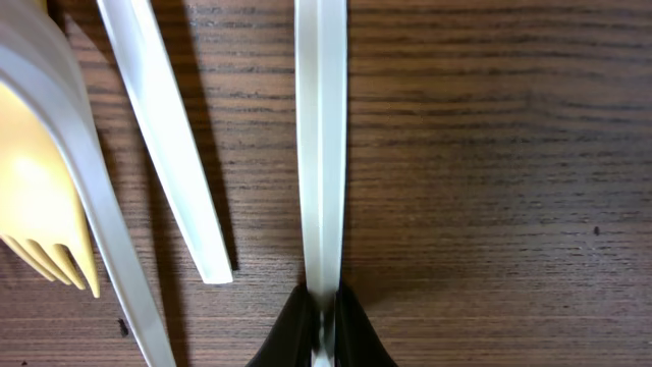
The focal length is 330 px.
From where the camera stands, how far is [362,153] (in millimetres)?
79

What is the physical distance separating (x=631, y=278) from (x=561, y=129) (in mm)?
51

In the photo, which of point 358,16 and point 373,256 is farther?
point 373,256

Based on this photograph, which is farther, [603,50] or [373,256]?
[373,256]

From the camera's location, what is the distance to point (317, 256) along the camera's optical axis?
0.292ft

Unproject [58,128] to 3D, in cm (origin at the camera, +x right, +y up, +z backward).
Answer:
(-5.1, 1.1, -6.2)

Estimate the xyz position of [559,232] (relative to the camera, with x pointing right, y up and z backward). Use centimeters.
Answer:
(6.1, -1.3, -8.5)

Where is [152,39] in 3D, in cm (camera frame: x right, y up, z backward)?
(-3.6, 3.0, -6.8)

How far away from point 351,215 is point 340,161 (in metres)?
0.01

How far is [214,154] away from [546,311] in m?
0.10

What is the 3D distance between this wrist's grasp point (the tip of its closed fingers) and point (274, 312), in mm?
17

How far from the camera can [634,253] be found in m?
0.09

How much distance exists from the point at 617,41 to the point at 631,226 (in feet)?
0.15

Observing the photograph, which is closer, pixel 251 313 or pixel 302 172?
pixel 302 172

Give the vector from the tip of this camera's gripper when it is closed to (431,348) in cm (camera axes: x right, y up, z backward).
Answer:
(3.4, -1.8, -0.8)

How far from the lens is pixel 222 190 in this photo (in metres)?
0.09

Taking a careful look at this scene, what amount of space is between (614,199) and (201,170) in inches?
3.98

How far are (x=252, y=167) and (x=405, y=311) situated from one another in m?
0.06

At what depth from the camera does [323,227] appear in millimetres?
85

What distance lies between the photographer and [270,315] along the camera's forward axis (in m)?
0.10

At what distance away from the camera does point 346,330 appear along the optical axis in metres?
0.07

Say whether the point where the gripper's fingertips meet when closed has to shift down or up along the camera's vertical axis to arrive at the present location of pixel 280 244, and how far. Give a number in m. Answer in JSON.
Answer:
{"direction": "up", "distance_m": 0.017}

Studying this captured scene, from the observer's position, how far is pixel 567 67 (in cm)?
6.9

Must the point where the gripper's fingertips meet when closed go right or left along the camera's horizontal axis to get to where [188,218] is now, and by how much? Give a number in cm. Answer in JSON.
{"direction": "left", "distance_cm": 3.4}

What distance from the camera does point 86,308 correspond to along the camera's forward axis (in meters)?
0.10
